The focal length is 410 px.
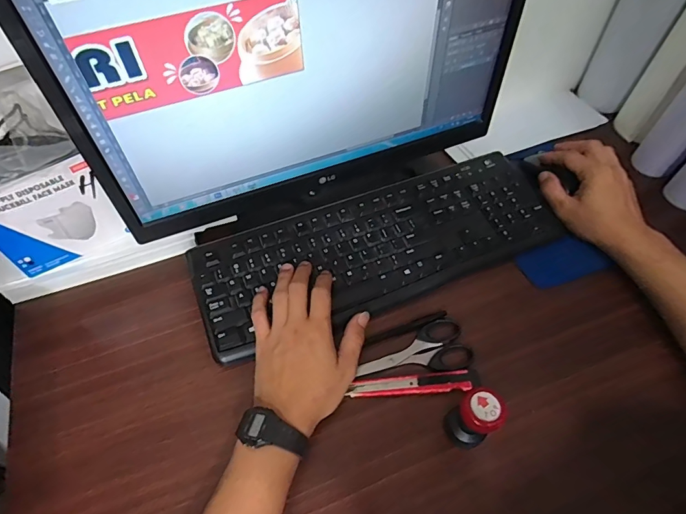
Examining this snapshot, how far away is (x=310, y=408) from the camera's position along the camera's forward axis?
1.201 feet

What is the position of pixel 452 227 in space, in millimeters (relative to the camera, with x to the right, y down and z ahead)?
(135, -36, 512)

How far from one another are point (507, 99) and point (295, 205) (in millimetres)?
466

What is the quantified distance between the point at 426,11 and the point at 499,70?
12.3cm

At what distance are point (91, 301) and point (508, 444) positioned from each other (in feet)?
1.59

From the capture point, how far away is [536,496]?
1.219 feet

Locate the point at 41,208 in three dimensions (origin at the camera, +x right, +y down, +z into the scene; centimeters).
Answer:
(-29.7, -4.8, 38.7)

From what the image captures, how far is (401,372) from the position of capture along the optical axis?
16.59 inches

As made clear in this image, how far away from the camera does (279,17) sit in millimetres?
331

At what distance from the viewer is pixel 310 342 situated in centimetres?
38.6

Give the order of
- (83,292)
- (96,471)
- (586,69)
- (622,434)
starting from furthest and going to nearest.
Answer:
1. (586,69)
2. (83,292)
3. (622,434)
4. (96,471)

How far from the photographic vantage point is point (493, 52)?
451mm

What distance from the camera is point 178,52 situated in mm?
318

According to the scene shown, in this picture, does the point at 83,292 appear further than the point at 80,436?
Yes

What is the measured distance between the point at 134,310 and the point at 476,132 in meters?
0.47

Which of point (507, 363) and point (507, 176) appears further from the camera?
point (507, 176)

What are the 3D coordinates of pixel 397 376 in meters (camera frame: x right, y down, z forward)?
(0.056, 0.123, 0.419)

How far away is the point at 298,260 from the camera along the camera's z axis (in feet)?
1.56

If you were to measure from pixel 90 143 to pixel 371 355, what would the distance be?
1.084ft

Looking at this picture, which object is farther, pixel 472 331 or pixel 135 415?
pixel 472 331

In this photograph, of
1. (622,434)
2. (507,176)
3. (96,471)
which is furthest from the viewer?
(507,176)

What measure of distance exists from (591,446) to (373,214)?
0.33 meters

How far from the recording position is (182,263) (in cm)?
49.7
